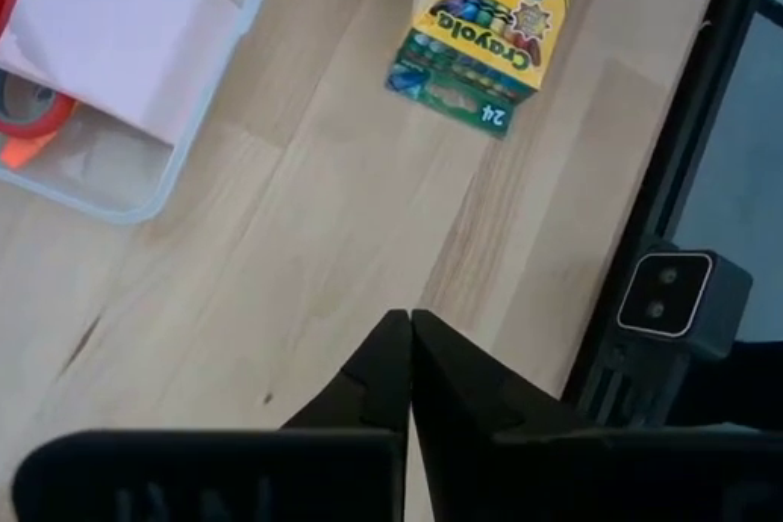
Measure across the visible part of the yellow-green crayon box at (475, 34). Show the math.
Actual size ≈ 7.4 cm
Opposite edges: (413, 11), (549, 61)
Size in pixels = √((549 - 413)² + (61 - 11)²) = 145 px
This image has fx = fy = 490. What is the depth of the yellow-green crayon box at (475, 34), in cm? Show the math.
Distance = focal length · actual size / size in pixels = 490 · 7.4 / 145 = 25.0 cm
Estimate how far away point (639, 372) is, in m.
0.251
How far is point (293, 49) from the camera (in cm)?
25.7
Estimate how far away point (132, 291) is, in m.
0.232
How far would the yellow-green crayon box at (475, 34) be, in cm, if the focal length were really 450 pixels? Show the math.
Distance = focal length · actual size / size in pixels = 450 · 7.4 / 145 = 23.0 cm
